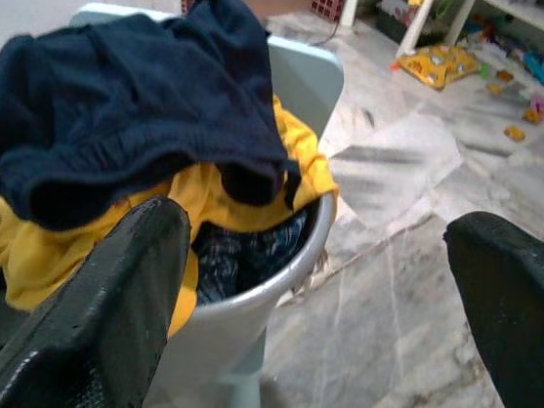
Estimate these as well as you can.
Question: Does the spot at pixel (346,372) fall at a range of less than 50 in from the camera?
Answer: yes

Question: Depth to the basin @ (270,293), please.
Answer: 13.4 in

Question: Where along the depth axis is the spot at pixel (41,113), counting from the camera?
Answer: 11.1 in

Question: Give the depth of the spot at pixel (196,313) relative to the camera.
Answer: 12.3 in

Question: nearer the camera? the spot at pixel (23,283) or the spot at pixel (467,407)
Answer: the spot at pixel (23,283)

Question: Determine whether the spot at pixel (239,183) or the spot at pixel (507,326) is closer to the camera.
Answer: the spot at pixel (507,326)

Question: What distance separates the spot at pixel (41,113) from the basin @ (270,293)?
Answer: 8.7 in

Question: How far is the spot at pixel (467,407) away from the spot at pixel (346,372)?
Answer: 11.5 in

